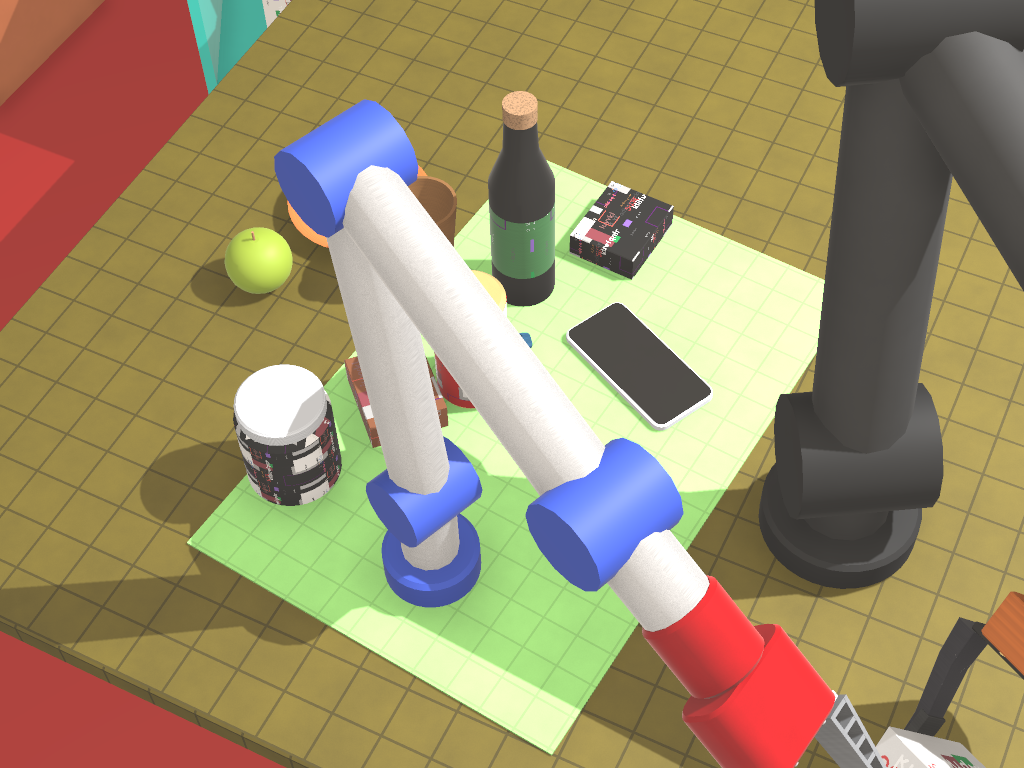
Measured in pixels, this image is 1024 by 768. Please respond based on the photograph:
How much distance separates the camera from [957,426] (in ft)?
4.62

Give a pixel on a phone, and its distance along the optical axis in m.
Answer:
(639, 366), 1.442 m

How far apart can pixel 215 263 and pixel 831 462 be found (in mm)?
655

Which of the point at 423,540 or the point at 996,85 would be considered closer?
the point at 996,85

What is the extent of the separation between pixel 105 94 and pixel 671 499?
95.82 inches

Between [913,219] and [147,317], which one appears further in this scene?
[147,317]

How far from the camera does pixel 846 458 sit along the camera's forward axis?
121.0 centimetres

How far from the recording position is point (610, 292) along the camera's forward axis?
4.946ft

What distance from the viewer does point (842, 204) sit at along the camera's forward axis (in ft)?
3.59

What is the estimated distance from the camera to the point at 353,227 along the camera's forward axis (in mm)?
972

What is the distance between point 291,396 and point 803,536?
1.438 feet

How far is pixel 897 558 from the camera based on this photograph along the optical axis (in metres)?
1.29

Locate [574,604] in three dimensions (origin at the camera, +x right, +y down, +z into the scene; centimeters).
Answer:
(5.2, 18.2, 130.3)

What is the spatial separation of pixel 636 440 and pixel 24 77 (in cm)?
210.4

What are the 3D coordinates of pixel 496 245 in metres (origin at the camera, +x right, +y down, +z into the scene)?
(-0.014, -0.127, 1.449)

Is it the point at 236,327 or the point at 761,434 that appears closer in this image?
the point at 761,434

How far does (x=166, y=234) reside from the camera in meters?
1.57

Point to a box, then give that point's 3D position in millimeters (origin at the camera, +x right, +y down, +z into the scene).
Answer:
[621, 230], at (105, -148, 1519)

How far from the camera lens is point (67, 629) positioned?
130.1 centimetres
